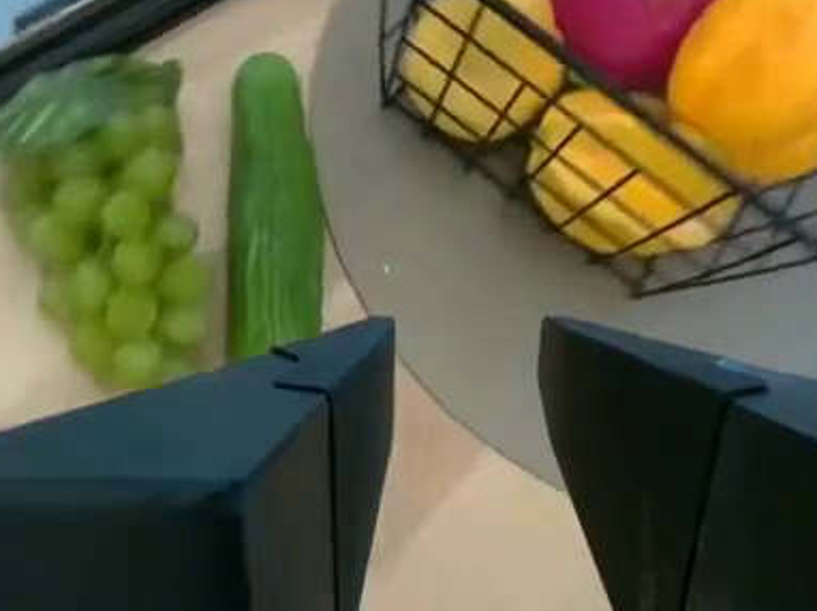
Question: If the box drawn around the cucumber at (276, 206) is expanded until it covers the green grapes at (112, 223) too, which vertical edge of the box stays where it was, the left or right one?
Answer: Right.

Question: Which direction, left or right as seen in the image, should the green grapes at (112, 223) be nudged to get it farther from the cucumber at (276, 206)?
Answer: Left.

